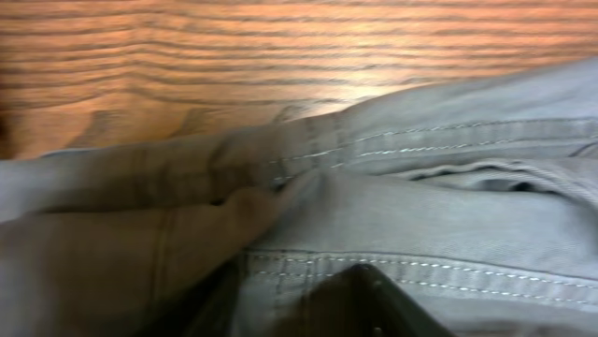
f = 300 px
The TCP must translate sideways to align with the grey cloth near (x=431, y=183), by 4.4 centimetres right.
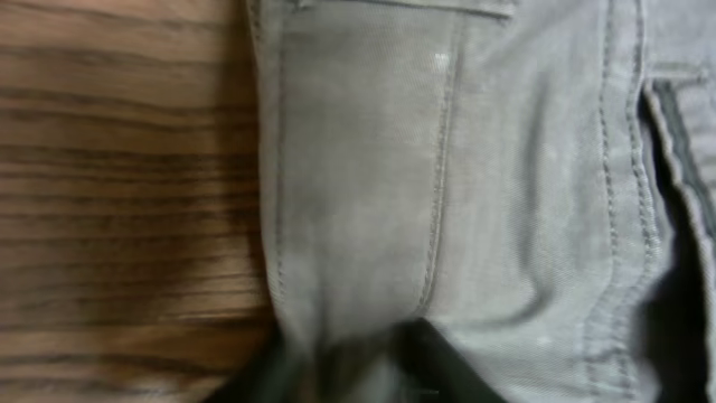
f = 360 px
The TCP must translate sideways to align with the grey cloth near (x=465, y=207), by 3.3 centimetres right.
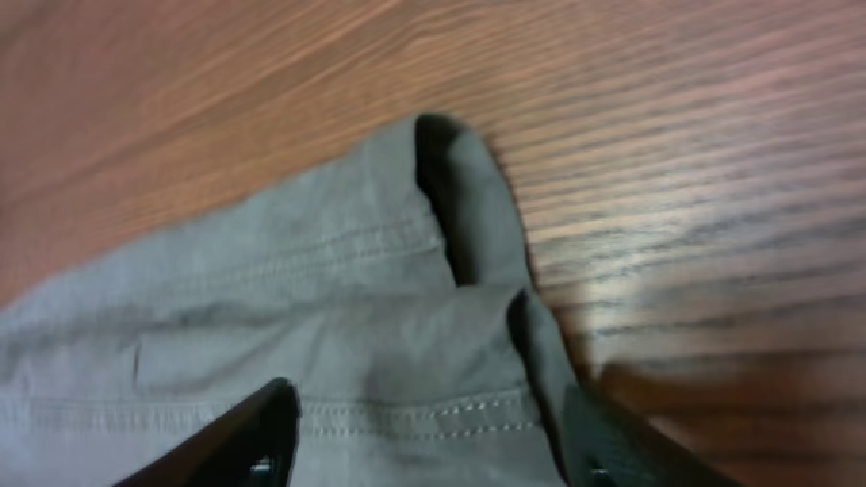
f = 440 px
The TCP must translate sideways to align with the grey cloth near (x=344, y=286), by 3.1 centimetres left.
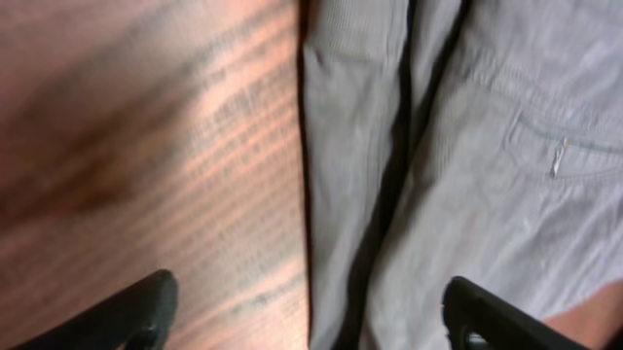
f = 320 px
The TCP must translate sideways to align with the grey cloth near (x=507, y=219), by 14.1 centimetres right.
